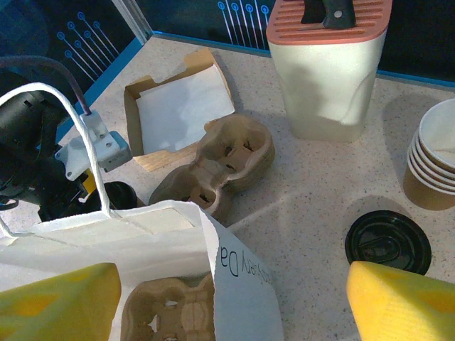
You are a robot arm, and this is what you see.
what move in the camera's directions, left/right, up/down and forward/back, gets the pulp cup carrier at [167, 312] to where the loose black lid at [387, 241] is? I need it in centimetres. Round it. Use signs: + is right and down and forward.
+29, -12, -6
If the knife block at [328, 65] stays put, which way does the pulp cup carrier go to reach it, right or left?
right
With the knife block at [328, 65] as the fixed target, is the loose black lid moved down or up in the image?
up
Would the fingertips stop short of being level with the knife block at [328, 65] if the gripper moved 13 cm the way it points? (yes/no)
Yes.
